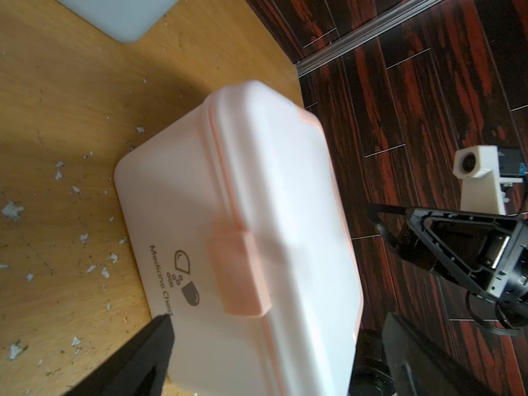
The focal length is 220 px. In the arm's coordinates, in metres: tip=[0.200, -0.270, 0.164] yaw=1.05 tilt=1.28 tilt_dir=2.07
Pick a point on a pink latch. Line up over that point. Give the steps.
Pink latch: pixel (239, 274)
Where the gripper would land: (92, 326)
Offset right in the image: about 0.013 m
Offset up in the image: about 0.026 m
Image right, in the arm's axes = (cos(yaw), sin(yaw)) = (cos(1.05), sin(1.05)) = (0.498, 0.867)
Image up, in the arm's axes = (-sin(yaw), cos(yaw)) = (-0.867, 0.498)
Move = offset right * image right + offset up * image up = 0.013 * (0.498, 0.867) + 0.026 * (-0.867, 0.498) = (-0.016, 0.024) m
Goal = tip + move = (0.200, -0.270) + (-0.016, 0.024) = (0.184, -0.246) m
Length of the move = sqrt((-0.016)^2 + 0.024^2) = 0.029 m
Already lined up (within 0.02 m)? 0.029 >= 0.02, so no
